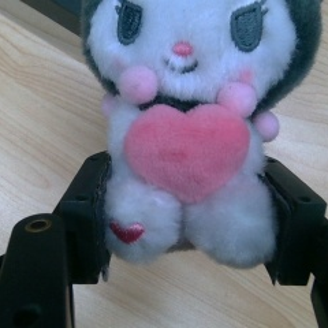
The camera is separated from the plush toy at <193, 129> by 65 mm.
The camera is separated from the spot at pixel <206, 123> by 65 mm.
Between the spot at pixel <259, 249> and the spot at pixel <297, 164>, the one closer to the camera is the spot at pixel <259, 249>.
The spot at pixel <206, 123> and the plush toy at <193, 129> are 3 mm apart.
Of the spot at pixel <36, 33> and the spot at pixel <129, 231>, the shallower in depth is the spot at pixel <129, 231>.
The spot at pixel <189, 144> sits 64 mm from the camera.
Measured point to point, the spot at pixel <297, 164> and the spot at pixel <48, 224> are 184 mm apart.
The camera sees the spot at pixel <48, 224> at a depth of 67 mm.
